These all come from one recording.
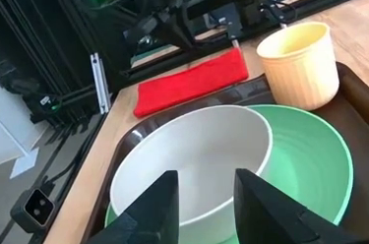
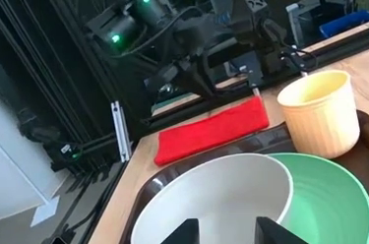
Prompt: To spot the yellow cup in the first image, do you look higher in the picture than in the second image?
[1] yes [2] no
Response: 1

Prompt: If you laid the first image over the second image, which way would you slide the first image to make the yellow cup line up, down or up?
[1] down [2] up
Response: 1

